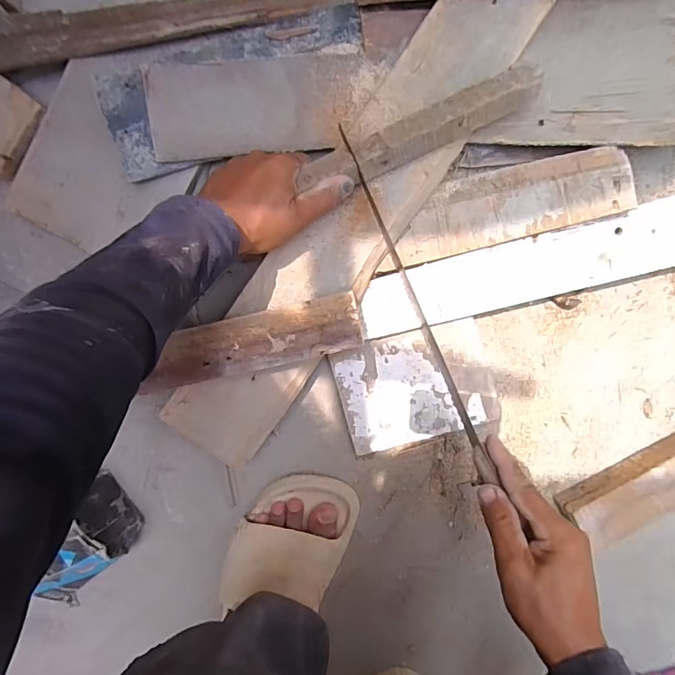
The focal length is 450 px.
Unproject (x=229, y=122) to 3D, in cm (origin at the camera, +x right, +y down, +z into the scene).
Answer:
(-10.5, -20.8, 43.3)

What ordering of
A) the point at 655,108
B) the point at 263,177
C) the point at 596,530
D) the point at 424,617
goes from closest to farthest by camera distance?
1. the point at 263,177
2. the point at 655,108
3. the point at 596,530
4. the point at 424,617

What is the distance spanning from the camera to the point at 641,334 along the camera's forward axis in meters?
0.52

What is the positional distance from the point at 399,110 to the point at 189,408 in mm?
375

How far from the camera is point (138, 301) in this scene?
283 millimetres

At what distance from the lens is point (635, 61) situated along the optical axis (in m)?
0.43

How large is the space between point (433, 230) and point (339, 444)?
0.865 ft

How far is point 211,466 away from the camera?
0.53 metres

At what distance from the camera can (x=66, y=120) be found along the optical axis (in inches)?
17.47

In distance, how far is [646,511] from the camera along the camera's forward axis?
0.50 m

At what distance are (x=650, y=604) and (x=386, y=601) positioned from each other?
1.061 feet

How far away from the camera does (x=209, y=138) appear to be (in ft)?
1.43

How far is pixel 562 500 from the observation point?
522 millimetres

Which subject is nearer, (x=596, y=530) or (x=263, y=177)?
(x=263, y=177)

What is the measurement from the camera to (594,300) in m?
0.51

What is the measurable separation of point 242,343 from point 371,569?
0.33 metres

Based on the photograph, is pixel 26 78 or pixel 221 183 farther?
pixel 26 78

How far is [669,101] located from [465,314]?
277 millimetres

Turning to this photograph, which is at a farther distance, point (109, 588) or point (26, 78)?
point (109, 588)

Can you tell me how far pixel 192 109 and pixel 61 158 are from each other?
5.96 inches

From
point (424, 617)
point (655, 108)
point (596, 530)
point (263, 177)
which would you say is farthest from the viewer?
point (424, 617)

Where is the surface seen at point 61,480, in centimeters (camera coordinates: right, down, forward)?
(-13.8, 7.2, 22.4)

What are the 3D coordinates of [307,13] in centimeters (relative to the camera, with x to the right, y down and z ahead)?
(-2.9, -31.2, 43.1)
